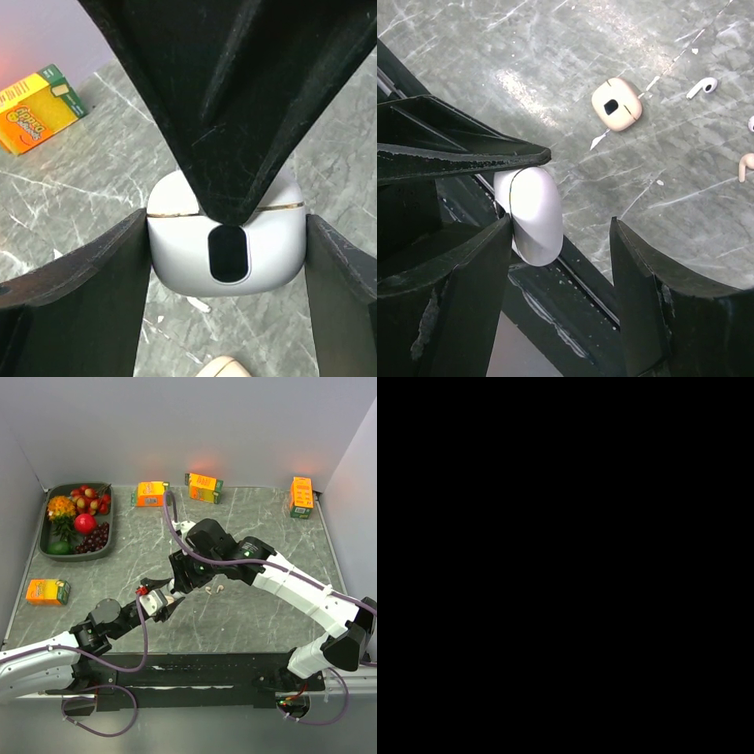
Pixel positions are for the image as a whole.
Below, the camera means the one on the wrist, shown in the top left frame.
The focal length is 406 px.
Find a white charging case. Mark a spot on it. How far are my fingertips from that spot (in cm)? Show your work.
Where the fingertips would meet: pixel (231, 222), depth ≈ 14.9 cm
White charging case: pixel (270, 254), depth ≈ 12.8 cm
Forward = object depth − fingertip depth = 12.8 − 14.9 = -2.1 cm
Right of the fingertips ≈ 1.3 cm
Down from the fingertips ≈ 0.8 cm
Distance = √(forward² + right² + down²) = √((-2.1)² + 1.3² + 0.8²) = 2.6 cm
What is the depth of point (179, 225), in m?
0.13
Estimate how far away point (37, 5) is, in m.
0.62
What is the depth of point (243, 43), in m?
0.09
